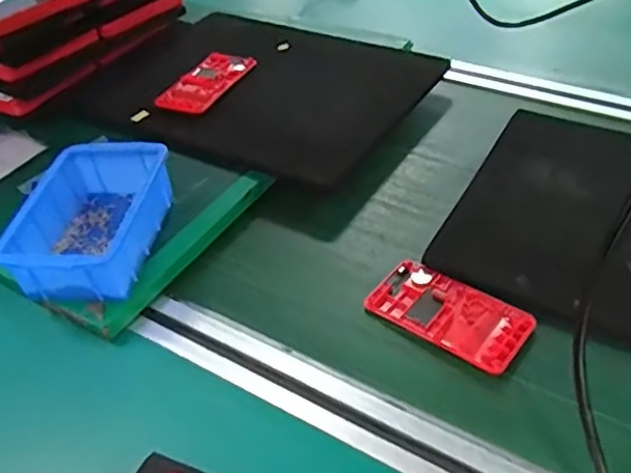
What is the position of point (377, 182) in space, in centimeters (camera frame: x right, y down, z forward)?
(6.0, -5.3, 63.3)

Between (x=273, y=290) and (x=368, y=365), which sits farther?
(x=273, y=290)

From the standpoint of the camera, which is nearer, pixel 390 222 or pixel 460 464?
pixel 460 464

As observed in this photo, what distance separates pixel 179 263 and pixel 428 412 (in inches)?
9.67

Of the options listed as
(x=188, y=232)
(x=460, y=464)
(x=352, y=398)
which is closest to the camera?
(x=460, y=464)

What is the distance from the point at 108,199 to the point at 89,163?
1.47 inches

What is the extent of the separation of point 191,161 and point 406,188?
206 mm

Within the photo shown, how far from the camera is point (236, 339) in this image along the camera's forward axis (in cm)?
51.4

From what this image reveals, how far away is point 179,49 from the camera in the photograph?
0.80m

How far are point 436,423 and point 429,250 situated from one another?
15.5cm

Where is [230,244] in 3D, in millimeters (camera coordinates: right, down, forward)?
(-75, 7, 584)

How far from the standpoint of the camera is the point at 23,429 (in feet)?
1.86

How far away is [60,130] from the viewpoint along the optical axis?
696 mm

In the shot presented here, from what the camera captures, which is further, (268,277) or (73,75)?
(73,75)

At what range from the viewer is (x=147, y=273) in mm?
541

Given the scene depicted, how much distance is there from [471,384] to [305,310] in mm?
143

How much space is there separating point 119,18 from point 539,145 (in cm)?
50.8

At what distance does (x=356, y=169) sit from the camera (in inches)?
25.07

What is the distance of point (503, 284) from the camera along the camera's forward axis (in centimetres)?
50.6

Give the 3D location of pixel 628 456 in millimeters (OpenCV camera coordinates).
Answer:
(195, 137, 395)

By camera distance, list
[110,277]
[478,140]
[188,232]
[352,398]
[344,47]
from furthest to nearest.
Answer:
[344,47], [478,140], [188,232], [110,277], [352,398]

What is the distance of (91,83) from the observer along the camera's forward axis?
30.78 inches

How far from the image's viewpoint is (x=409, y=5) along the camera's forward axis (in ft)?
4.13
